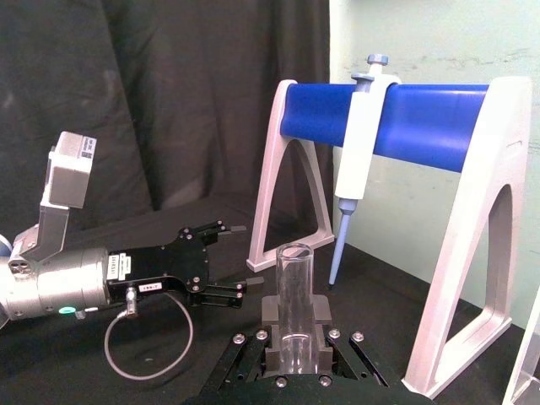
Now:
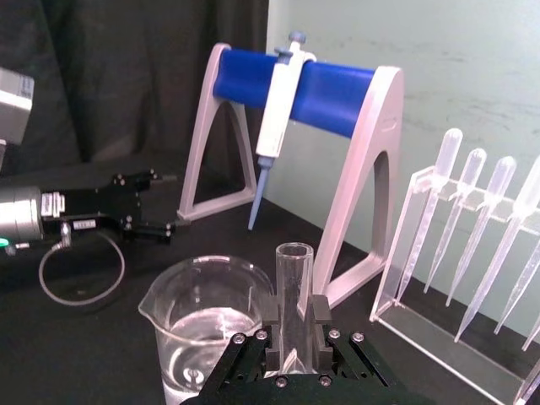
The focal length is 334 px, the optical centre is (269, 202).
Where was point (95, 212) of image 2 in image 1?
[161, 273]
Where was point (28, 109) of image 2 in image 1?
[88, 170]
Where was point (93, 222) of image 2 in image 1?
[159, 284]
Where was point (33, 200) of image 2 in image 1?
[99, 263]
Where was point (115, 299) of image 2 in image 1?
[183, 367]
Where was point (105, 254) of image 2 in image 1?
[173, 311]
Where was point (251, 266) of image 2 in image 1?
hidden
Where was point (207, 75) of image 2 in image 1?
[273, 114]
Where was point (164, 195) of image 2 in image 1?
[232, 241]
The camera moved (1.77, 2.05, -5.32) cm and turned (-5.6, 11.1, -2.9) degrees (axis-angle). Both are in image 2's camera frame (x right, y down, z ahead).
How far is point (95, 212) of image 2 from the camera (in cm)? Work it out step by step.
In image 1: (161, 273)
Lens distortion: small
With the camera's turn undone = (161, 273) rotated by (5.6, -11.1, 2.9) degrees = (83, 236)
Shift in y = 236 - 212 = 24 px
Pixels from centre = 236 - 202 = 34 px
Depth = (focal length · move down - pixels from centre · move ahead) / shift = (334 · 2.05 - 34 · (-5.32)) / 24 = (684.7 - (-180.88)) / 24 = 865.58 / 24 = 36.1 cm
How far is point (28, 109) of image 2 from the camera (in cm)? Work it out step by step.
In image 1: (88, 170)
Lens distortion: small
With the camera's turn undone = (88, 170) rotated by (5.6, -11.1, 2.9) degrees = (-8, 117)
Shift in x = -8 - 28 = -36 px
Pixels from centre = -8 - 269 = -277 px
Depth = (focal length · move right - pixels from centre · move ahead) / shift = (334 · 1.77 - (-277) · (-5.32)) / (-36) = (591.18 - 1473.64) / (-36) = -882.46 / (-36) = 24.5 cm
